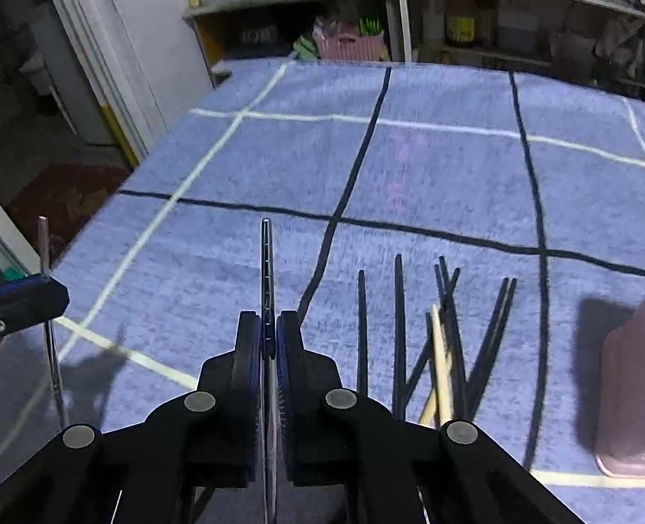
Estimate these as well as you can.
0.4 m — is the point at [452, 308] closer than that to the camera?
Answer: Yep
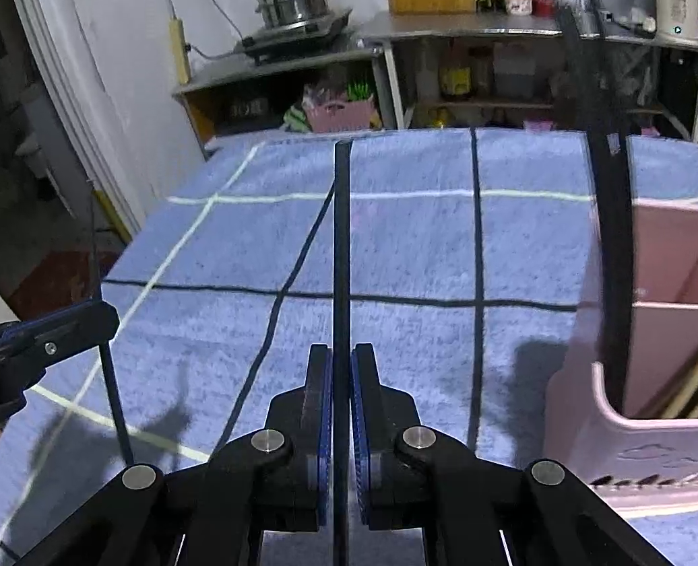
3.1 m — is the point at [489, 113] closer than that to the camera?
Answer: Yep
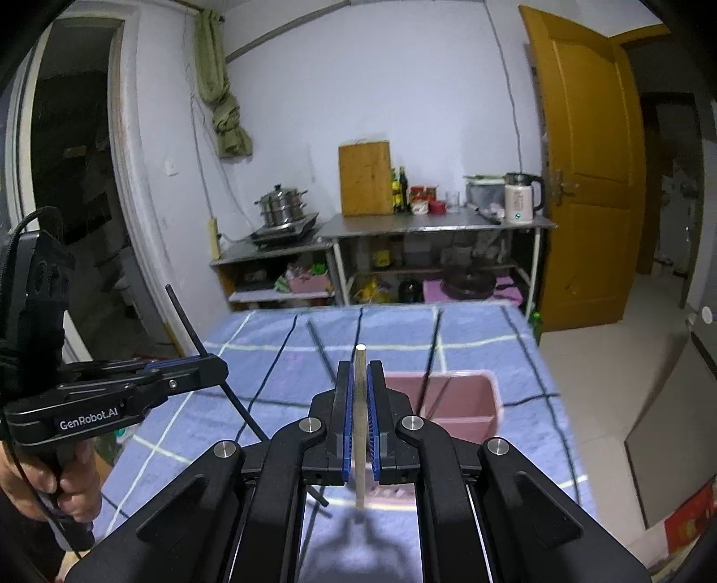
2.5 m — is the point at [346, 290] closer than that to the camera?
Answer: Yep
